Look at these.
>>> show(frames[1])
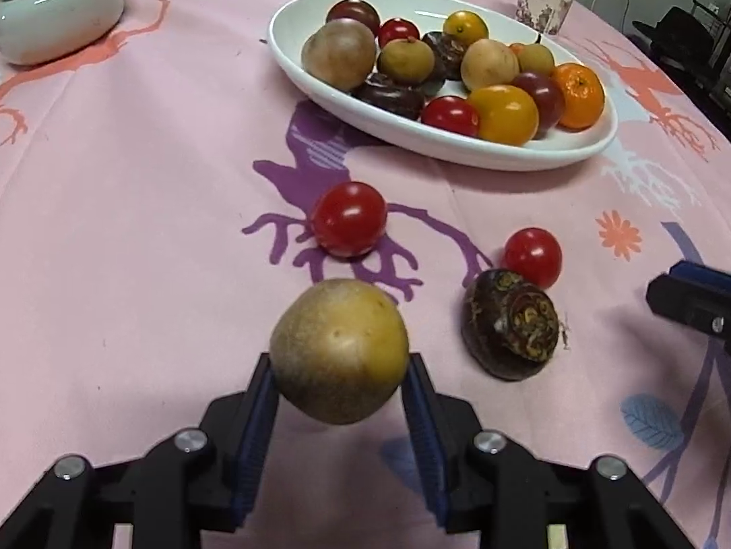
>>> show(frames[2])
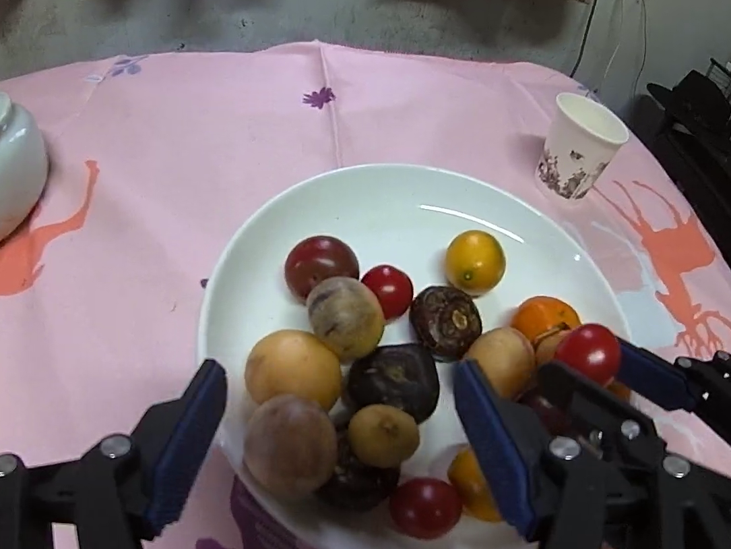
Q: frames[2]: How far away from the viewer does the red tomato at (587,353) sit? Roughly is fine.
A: About 5 in.
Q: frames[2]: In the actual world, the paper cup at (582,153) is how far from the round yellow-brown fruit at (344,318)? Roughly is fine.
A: Around 10 in, point to point.
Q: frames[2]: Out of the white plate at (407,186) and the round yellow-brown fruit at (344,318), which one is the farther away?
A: The white plate, by depth.
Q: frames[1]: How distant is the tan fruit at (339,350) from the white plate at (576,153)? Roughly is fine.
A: Close to 7 in.
